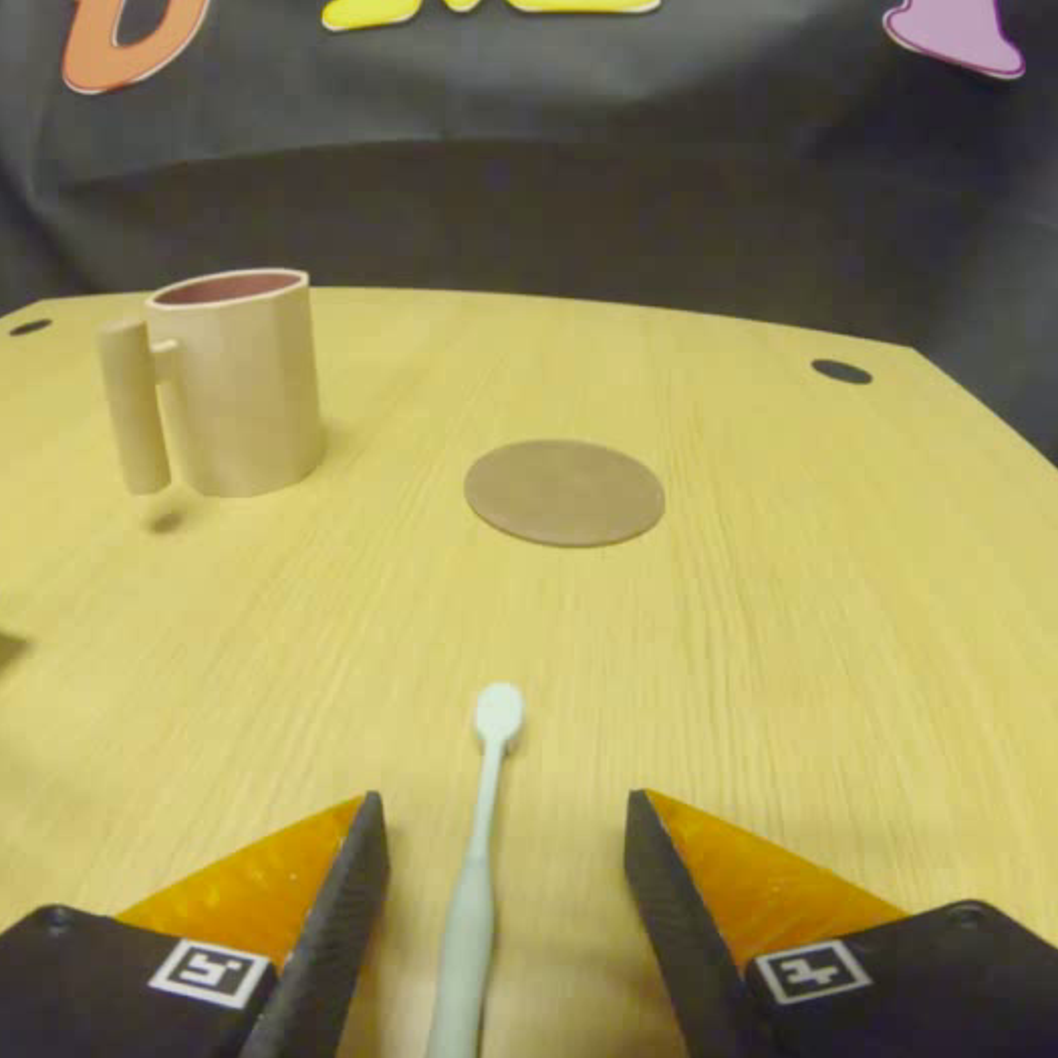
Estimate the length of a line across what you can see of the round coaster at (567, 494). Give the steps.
True size ≈ 8.7 cm
Edges: (466, 493), (664, 493)
Size in the image = 664 - 466 = 198 px
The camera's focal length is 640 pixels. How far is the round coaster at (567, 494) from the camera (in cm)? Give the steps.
Distance from the camera = focal length * true size / size in the image = 640 * 8.7 / 198 = 28.1 cm
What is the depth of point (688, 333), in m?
0.514
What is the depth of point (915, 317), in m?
0.518
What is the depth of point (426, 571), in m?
0.227
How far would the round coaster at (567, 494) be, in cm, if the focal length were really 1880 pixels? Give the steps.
Distance from the camera = focal length * true size / size in the image = 1880 * 8.7 / 198 = 82.6 cm
